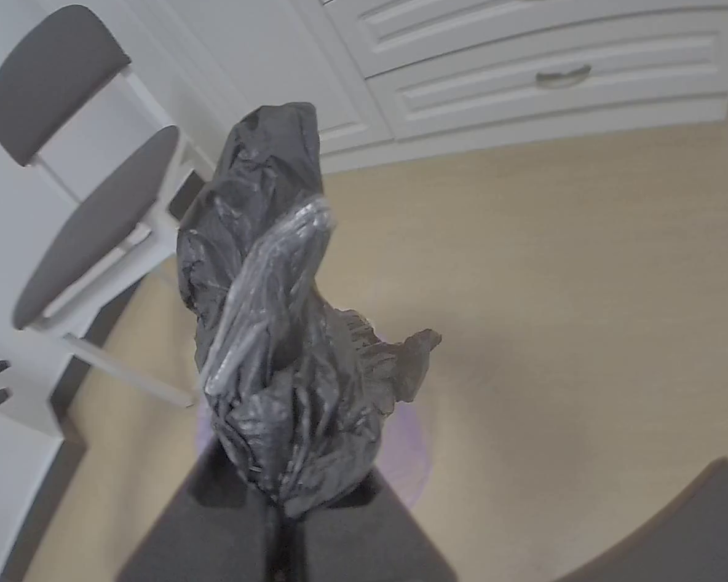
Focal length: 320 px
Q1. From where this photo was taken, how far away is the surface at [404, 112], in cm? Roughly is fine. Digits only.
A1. 67

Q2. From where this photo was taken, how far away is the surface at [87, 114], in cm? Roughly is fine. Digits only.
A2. 77

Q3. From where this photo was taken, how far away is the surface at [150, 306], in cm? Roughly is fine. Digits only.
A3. 97

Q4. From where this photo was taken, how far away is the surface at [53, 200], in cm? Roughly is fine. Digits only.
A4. 73

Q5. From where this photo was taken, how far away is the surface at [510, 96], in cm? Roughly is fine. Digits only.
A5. 57

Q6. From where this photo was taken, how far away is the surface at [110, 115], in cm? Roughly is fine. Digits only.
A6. 85

